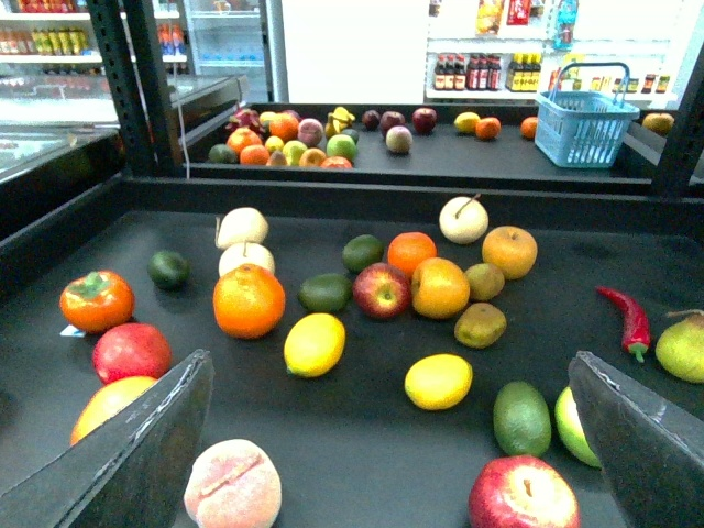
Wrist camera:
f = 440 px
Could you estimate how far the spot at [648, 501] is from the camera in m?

approximately 0.077 m

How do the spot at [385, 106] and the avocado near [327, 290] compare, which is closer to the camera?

the avocado near [327, 290]

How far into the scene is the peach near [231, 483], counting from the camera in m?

approximately 0.362 m

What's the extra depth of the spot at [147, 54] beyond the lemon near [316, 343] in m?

approximately 0.504 m

